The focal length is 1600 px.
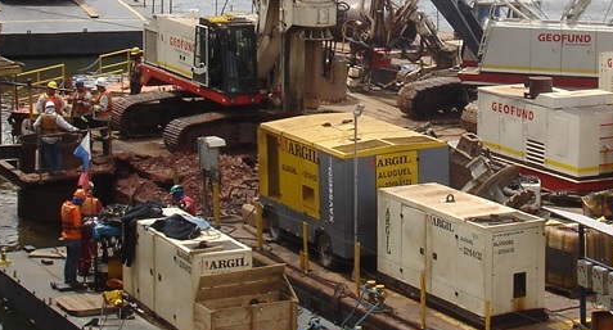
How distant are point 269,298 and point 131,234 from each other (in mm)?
2993

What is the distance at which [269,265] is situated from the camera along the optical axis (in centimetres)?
2219

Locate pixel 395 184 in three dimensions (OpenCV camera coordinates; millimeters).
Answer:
(1307, 284, 23619)

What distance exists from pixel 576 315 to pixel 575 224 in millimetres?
1453

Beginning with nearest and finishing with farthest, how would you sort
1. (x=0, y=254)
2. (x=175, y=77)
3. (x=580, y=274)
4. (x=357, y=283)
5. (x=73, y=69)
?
(x=580, y=274) < (x=357, y=283) < (x=0, y=254) < (x=175, y=77) < (x=73, y=69)

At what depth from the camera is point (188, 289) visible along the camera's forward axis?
21.8 m

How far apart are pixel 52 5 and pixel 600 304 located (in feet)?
139

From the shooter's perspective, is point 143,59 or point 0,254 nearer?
point 0,254

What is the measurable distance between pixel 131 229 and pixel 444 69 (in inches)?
713

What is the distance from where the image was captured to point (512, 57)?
36.5 m

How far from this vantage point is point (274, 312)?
21024 mm

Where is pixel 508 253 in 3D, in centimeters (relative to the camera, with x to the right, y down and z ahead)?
(259, 114, 2049)

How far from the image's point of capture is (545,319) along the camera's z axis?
832 inches

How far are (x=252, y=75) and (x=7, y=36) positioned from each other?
65.9 feet

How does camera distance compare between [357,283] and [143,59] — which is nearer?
[357,283]

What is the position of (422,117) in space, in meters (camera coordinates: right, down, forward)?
(2.60, -1.07, 36.08)

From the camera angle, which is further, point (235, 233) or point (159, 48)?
point (159, 48)

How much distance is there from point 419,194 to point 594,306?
126 inches

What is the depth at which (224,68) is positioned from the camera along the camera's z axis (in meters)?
33.4

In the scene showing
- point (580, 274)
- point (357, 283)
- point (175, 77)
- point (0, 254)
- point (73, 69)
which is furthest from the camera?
point (73, 69)

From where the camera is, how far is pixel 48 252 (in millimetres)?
26970

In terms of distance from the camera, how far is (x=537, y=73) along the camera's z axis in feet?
119

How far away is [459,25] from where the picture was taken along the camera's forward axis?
41.7m
